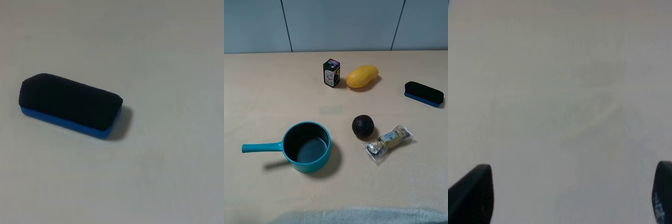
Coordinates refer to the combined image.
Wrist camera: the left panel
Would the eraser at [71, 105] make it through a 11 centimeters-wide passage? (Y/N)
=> Y.
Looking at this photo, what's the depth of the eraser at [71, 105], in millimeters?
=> Around 474 millimeters.
